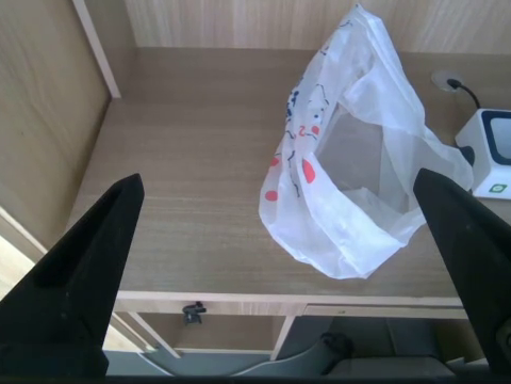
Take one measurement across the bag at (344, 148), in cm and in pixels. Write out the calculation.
True size ≈ 23.2 cm
Opposite edges: (292, 90), (416, 228)
Size in pixels = sqrt((416 - 292)^2 + (228 - 90)^2) = 186 px
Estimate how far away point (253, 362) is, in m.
1.018
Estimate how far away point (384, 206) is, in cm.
46.4
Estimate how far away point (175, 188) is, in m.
0.490
